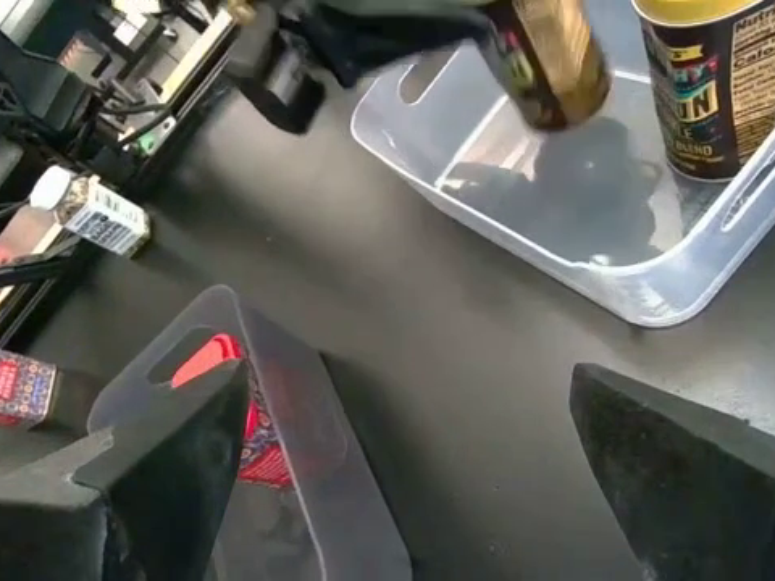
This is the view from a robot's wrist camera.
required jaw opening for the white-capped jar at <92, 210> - 5.7 centimetres
